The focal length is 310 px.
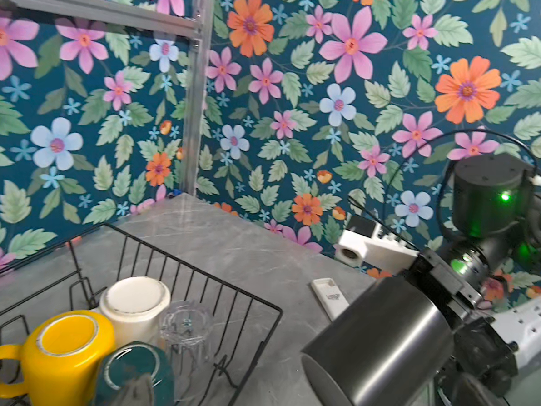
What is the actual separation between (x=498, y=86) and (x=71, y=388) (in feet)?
2.63

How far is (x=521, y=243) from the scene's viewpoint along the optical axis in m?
0.29

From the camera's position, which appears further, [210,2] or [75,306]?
[210,2]

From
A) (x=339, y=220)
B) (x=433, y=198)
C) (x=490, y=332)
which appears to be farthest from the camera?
(x=339, y=220)

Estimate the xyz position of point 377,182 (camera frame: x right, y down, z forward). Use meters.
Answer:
(0.267, -0.045, 0.732)

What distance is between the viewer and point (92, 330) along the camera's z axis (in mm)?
346

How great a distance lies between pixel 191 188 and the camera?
952 millimetres

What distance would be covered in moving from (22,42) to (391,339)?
0.61 metres

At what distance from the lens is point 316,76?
71.5 cm

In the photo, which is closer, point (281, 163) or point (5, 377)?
point (5, 377)

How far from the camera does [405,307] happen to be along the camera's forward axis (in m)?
0.22

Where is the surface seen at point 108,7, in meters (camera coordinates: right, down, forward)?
(-0.265, -0.304, 0.558)

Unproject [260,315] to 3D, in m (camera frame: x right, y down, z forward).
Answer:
(-0.016, 0.200, 0.572)

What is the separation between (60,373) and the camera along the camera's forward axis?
0.31 m

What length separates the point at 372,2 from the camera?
0.62 meters

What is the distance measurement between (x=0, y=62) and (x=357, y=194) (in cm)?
68.1

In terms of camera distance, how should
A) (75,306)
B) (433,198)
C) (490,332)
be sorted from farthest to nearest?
(433,198)
(75,306)
(490,332)

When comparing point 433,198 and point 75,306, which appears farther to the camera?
point 433,198

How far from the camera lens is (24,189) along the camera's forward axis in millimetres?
563

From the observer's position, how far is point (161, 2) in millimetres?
675

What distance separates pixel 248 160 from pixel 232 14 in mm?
326

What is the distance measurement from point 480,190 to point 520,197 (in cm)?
4.4

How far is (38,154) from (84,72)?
0.15m
